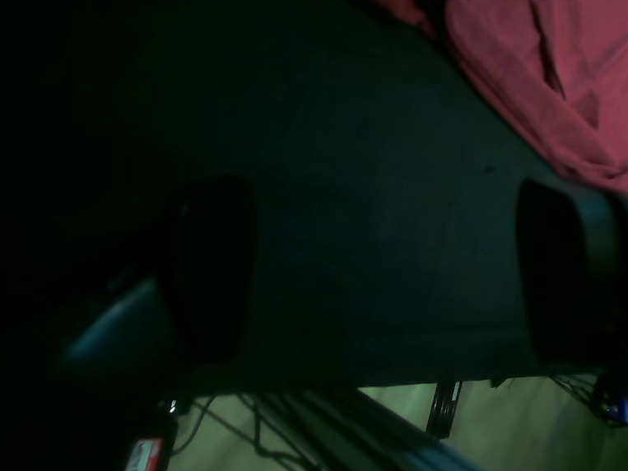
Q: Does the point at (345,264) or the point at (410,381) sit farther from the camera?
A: point at (410,381)
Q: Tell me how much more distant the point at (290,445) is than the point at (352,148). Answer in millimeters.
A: 233
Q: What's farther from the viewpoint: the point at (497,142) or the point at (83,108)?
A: point at (497,142)
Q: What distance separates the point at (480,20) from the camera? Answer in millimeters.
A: 275
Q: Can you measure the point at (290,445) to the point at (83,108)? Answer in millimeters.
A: 405
